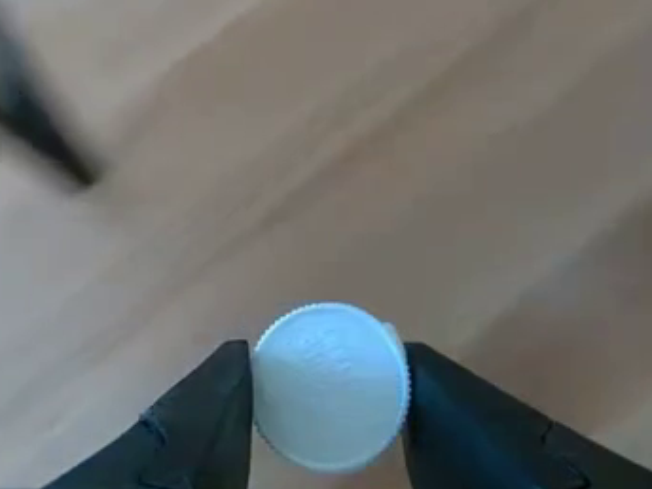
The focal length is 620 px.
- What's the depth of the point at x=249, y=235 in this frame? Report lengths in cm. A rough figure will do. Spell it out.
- twenty centimetres
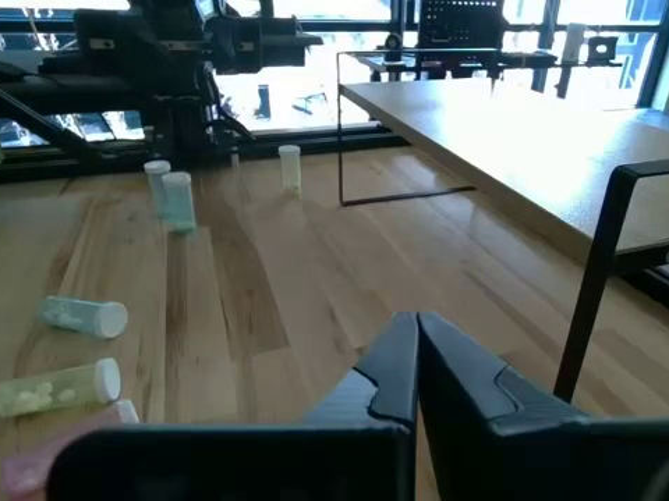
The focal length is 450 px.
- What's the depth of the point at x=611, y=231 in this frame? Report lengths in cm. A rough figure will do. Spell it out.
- sixteen centimetres
